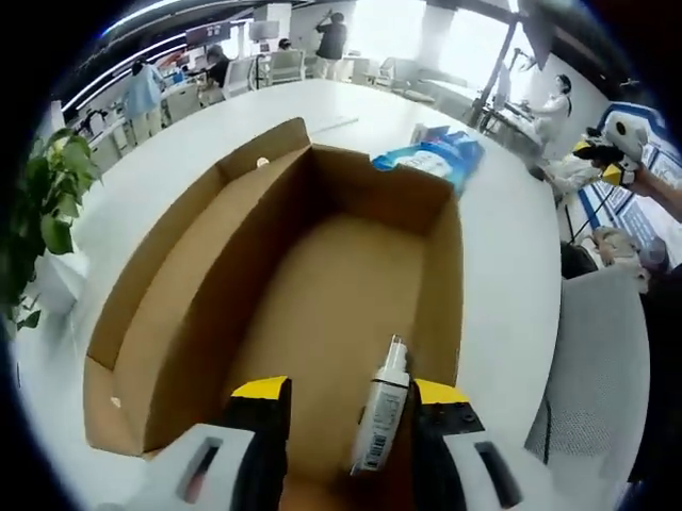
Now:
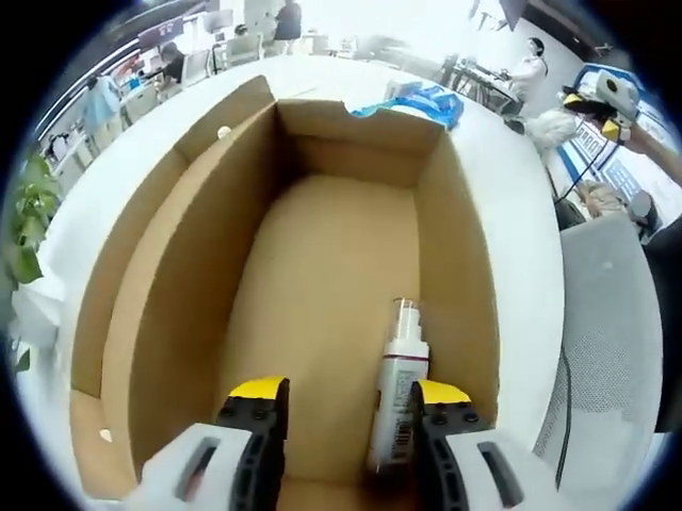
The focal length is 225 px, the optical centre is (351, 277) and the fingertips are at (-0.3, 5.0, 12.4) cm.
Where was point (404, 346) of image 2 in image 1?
[389, 374]
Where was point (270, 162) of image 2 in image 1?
[301, 196]
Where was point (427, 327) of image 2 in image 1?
[412, 361]
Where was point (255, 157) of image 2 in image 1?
[288, 194]
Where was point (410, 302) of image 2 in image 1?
[399, 339]
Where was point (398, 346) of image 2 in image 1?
[384, 373]
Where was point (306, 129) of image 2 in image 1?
[335, 172]
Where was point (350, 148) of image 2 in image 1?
[372, 193]
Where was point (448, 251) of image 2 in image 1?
[438, 302]
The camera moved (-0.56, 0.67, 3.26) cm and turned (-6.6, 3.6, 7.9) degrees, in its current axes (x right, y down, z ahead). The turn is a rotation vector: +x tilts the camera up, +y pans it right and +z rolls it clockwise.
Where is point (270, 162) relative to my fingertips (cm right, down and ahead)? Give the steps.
Same point in image 1: (301, 196)
Lens distortion: too large to triangulate
Depth by eye ≈ 17.5 cm
Right of the camera ≈ -7.4 cm
Down from the camera ≈ -10.5 cm
Offset = (right, down, depth) - fingertips = (-7.4, -10.5, 17.5) - (-0.3, 5.0, 12.4) = (-7.1, -15.5, 5.1) cm
Between the fingers? no
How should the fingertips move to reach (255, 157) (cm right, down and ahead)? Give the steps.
Same point in image 1: (288, 194)
Lens distortion: too large to triangulate
Depth by eye ≈ 14.6 cm
Right of the camera ≈ -7.5 cm
Down from the camera ≈ -9.5 cm
Offset = (right, down, depth) - fingertips = (-7.5, -9.5, 14.6) - (-0.3, 5.0, 12.4) = (-7.2, -14.5, 2.2) cm
Between the fingers? no
